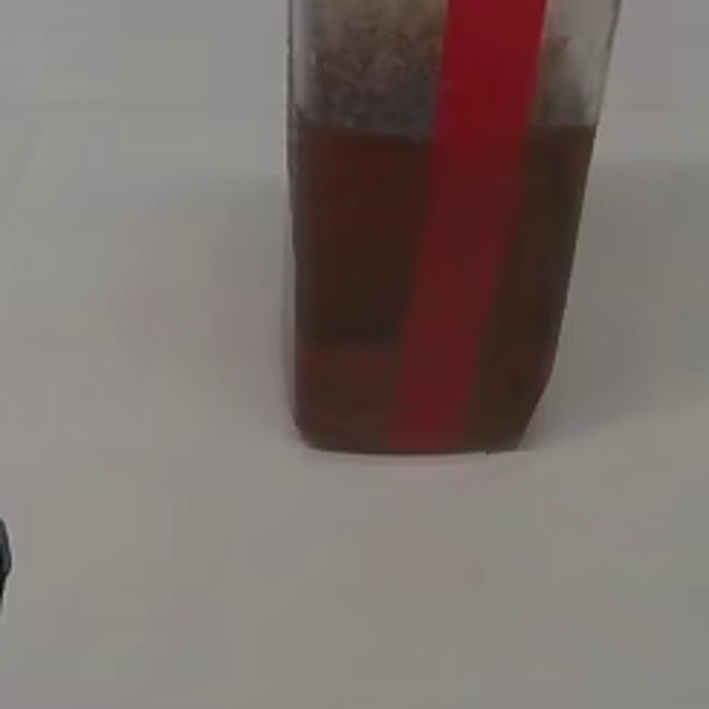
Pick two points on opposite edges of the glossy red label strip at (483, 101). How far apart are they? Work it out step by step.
Physical size ≈ 1.3 cm
Edge pixels: (439, 96), (531, 107)
Size in pixels = √((531 - 439)² + (107 - 96)²) = 93 px
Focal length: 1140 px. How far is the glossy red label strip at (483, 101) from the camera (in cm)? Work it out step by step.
Distance = focal length × physical size / size in pixels = 1140 × 1.3 / 93 = 15.9 cm
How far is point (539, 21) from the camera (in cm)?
14.8
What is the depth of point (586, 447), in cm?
18.7
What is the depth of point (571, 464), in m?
0.184
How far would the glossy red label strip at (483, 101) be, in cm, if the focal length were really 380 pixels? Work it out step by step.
Distance = focal length × physical size / size in pixels = 380 × 1.3 / 93 = 5.3 cm
